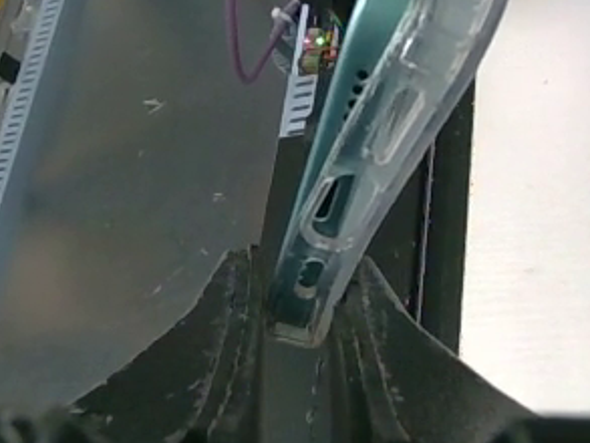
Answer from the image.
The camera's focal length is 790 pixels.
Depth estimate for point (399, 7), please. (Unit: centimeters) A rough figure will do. 9 centimeters or so.
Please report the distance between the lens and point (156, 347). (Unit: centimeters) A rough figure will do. The depth is 10 centimeters.
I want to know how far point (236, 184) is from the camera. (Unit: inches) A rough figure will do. The camera is 25 inches from point (236, 184).
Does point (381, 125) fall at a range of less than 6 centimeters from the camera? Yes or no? no
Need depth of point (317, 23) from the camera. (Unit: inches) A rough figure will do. It's roughly 25 inches from the lens.
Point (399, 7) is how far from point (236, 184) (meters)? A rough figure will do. That's roughly 0.54 meters.
